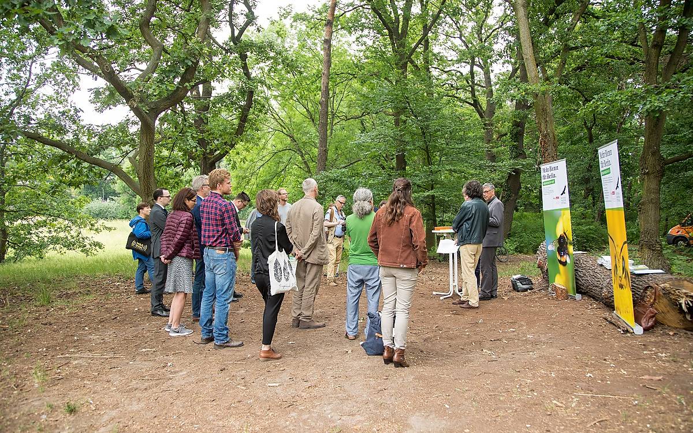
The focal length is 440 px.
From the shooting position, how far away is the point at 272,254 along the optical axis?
4715mm

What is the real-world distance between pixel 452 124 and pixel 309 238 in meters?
8.79

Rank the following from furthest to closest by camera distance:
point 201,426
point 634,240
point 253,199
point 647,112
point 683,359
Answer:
point 253,199 → point 634,240 → point 647,112 → point 683,359 → point 201,426

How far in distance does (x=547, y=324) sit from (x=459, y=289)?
3086 mm

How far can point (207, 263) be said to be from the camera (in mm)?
5117

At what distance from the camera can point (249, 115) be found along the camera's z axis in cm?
1424

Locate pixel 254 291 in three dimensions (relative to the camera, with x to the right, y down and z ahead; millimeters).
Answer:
(-1917, 1557, 9234)

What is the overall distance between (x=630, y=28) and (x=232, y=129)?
32.3ft

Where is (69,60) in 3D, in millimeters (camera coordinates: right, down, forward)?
(-7002, -3942, 11195)

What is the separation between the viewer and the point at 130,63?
422 inches

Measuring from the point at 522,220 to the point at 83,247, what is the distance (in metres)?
16.9

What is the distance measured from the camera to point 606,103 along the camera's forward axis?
8.40 meters

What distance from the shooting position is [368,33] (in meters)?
17.4

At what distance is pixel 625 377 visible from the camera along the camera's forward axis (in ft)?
12.9

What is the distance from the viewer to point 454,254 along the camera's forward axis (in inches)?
327

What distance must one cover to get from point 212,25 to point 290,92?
507cm

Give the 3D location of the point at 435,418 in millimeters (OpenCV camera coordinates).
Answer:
(665, 1508, 3305)

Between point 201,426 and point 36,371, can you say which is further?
point 36,371

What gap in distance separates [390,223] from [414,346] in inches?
65.1

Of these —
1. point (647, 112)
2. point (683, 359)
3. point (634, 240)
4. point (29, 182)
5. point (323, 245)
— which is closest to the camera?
point (683, 359)

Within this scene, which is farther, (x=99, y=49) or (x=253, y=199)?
(x=253, y=199)

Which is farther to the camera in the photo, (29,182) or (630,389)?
(29,182)

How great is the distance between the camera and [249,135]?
545 inches
